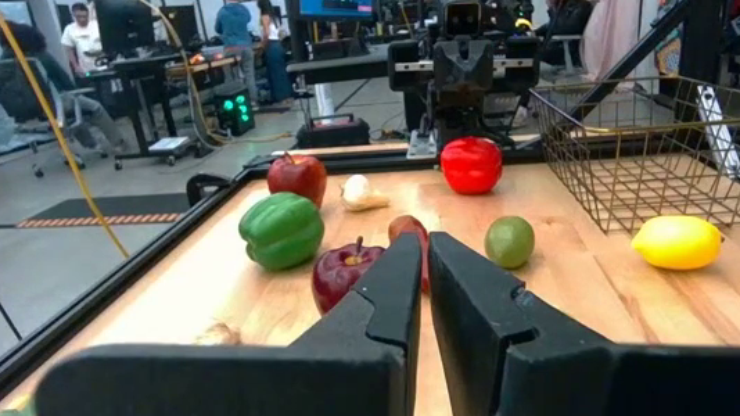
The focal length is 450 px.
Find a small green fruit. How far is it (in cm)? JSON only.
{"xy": [507, 239], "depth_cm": 43.9}
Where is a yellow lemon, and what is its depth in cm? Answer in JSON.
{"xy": [676, 241], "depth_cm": 40.4}
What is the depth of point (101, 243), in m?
2.607
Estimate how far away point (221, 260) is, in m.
0.518
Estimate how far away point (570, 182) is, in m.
0.651
